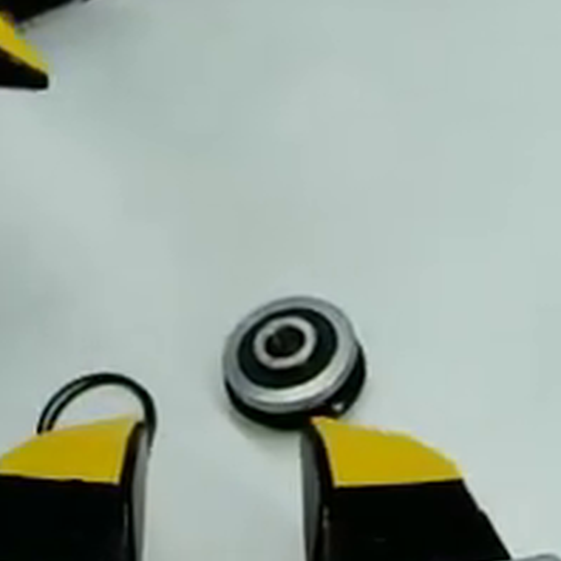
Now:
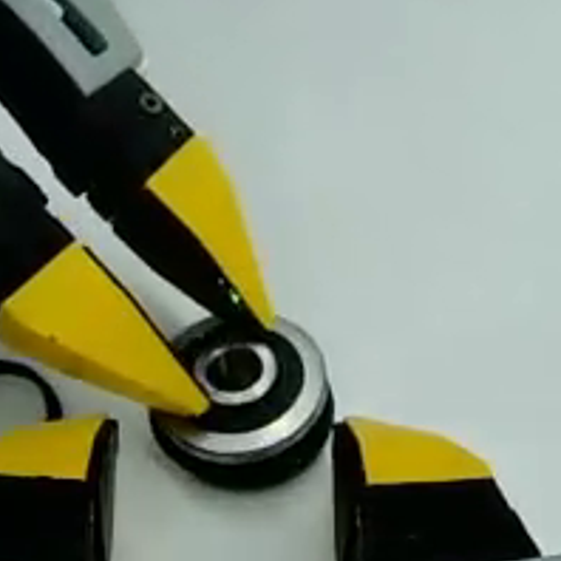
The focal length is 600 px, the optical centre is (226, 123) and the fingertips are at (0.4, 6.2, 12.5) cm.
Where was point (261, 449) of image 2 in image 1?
[310, 398]
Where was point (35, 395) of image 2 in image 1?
[130, 395]
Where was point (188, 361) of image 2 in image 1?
[249, 339]
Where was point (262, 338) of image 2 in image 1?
[302, 315]
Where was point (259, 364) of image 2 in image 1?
[302, 335]
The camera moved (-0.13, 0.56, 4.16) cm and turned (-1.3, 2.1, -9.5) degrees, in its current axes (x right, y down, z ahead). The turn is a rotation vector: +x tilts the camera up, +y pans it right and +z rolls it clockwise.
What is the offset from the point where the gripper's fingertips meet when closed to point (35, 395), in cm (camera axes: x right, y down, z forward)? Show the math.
In image 1: (130, 395)
Lens distortion: too large to triangulate
Depth by eye ≈ 15.2 cm
Right of the camera ≈ -5.4 cm
Down from the camera ≈ 7.7 cm
Offset = (right, down, depth) − fingertips = (-5.4, 7.7, 15.2) − (0.4, 6.2, 12.5) = (-5.8, 1.5, 2.7) cm
Between the fingers? no
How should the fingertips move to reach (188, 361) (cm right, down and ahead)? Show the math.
In image 1: (249, 339)
Lens distortion: noticeable, but triangulation still works here
Corrected for the turn = (249, 339) rotated by (1.3, -2.1, 9.5) degrees = (192, 323)
Shift in y = 323 − 361 = -38 px
Pixels from centre = 323 − 123 = 200 px
Depth = (focal length × move down − pixels from centre × move ahead) / shift = (600 × 0.56 − 200 × 4.16) / (-38) = (336 − 832) / (-38) = -496 / (-38) = 13.1 cm
Right of the camera ≈ -0.9 cm
Down from the camera ≈ 5.5 cm
Offset = (right, down, depth) − fingertips = (-0.9, 5.5, 13.1) − (0.4, 6.2, 12.5) = (-1.3, -0.7, 0.6) cm
Between the fingers? maybe
